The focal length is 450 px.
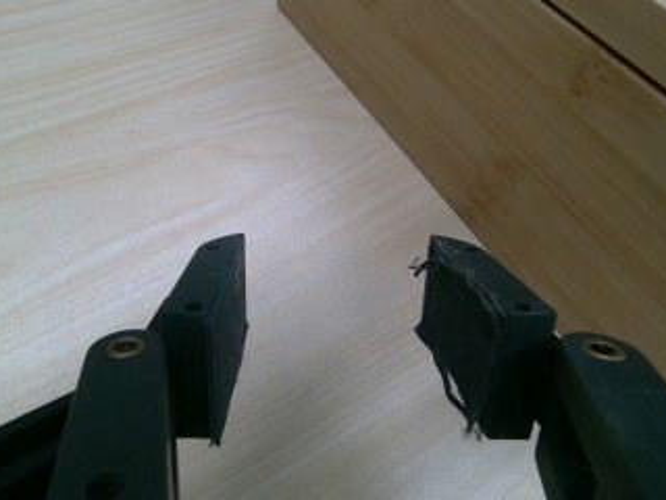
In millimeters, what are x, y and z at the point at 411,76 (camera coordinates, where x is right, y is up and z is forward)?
(27, 60, 158)

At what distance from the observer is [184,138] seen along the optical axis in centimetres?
17.0

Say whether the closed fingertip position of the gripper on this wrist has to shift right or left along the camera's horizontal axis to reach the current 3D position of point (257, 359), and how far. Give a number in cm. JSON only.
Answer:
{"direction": "left", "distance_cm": 2.4}

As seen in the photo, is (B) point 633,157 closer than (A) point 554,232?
Yes

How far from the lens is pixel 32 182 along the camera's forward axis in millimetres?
152

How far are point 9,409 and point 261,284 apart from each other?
0.08m

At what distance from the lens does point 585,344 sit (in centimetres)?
7.2

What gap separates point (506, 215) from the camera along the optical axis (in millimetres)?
148

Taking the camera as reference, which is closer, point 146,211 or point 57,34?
point 146,211

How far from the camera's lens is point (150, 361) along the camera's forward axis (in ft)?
0.21

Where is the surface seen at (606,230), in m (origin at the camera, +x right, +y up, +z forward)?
(0.070, 0.005, 0.120)

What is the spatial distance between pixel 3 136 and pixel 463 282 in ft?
0.57

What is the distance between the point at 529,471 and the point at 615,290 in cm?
5.5

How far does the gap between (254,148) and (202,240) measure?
0.04 m

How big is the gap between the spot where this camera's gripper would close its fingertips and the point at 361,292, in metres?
0.04

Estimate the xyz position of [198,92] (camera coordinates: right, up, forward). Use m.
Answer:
(-0.056, 0.065, 0.183)

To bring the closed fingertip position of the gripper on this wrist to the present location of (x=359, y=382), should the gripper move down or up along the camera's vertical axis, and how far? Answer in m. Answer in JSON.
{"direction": "down", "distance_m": 0.032}

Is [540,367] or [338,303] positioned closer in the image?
[540,367]

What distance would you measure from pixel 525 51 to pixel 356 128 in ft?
0.25

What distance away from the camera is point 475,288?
0.264 feet

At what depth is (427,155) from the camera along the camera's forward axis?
16.8 cm

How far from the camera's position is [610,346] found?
0.236 feet

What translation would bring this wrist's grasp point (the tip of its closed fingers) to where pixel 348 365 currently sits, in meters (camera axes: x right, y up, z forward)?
(0.003, -0.027, 0.023)

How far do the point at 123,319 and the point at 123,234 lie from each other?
0.101ft

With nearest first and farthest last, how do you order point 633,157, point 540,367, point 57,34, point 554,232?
point 540,367 < point 633,157 < point 554,232 < point 57,34

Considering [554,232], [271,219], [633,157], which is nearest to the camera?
[633,157]

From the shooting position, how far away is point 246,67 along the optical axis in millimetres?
194
